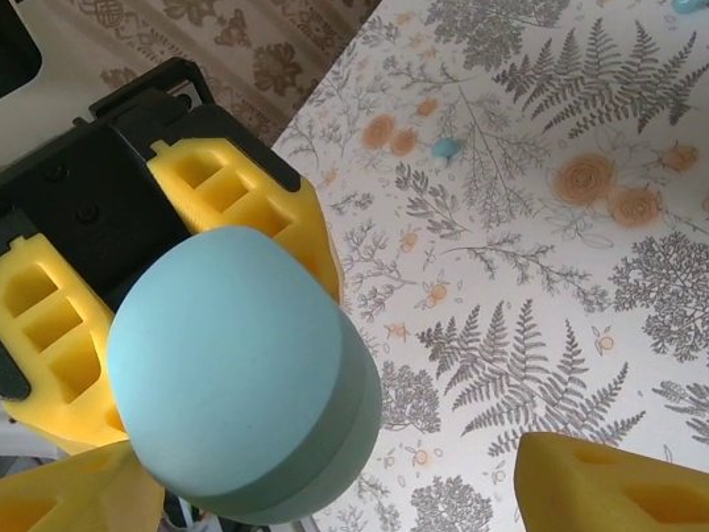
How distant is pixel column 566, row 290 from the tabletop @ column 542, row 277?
19 mm

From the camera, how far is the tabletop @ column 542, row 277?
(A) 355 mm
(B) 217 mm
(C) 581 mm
A

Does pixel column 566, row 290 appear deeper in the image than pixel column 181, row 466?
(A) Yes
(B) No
A

